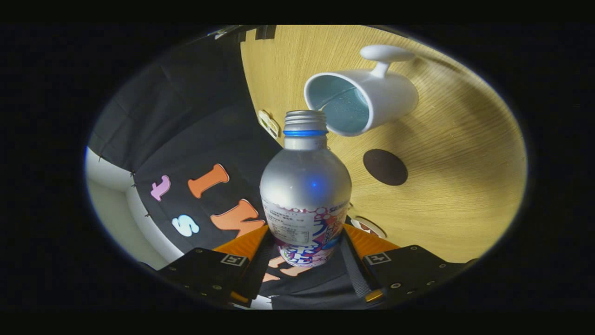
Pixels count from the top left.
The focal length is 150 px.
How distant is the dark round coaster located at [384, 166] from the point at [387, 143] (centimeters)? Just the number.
5.1
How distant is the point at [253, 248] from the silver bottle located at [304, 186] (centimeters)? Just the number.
6.5
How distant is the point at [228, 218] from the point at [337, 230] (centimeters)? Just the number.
66.4
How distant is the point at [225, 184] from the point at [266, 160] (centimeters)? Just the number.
23.5
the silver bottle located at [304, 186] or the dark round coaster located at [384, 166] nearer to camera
silver bottle
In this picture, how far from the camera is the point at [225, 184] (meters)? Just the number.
0.641
